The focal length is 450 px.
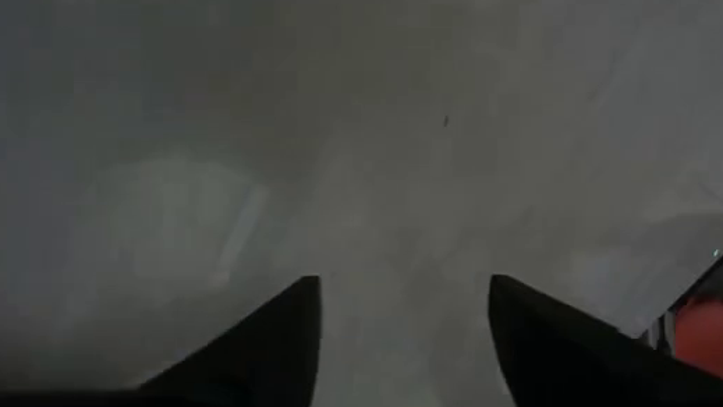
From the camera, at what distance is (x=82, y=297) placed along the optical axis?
15.3cm

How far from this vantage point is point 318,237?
162 millimetres

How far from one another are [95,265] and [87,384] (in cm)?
6.0

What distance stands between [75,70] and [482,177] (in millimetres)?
129

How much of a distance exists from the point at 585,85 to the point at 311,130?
95 millimetres

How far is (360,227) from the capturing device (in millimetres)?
164

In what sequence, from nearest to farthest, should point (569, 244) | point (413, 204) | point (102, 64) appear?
point (102, 64)
point (413, 204)
point (569, 244)

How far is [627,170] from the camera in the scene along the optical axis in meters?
0.178

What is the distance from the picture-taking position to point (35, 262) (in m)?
0.142

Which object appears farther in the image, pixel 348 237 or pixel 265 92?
pixel 348 237

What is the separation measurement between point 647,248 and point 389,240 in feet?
0.420

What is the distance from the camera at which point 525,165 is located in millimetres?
166

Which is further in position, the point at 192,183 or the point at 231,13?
the point at 192,183

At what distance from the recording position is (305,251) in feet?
0.537

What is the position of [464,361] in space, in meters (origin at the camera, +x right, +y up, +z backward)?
(0.051, -0.078, -0.220)

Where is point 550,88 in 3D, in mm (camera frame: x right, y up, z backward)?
(64, 38, -151)

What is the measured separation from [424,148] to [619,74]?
0.072 m

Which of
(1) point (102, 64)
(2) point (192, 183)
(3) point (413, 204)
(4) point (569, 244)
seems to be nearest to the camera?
(1) point (102, 64)

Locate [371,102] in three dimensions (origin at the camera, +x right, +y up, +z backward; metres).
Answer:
(0.003, 0.031, -0.139)

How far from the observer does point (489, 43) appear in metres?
0.138

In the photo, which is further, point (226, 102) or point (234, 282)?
point (234, 282)

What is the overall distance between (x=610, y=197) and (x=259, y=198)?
141 millimetres

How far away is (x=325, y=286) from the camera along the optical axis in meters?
0.175
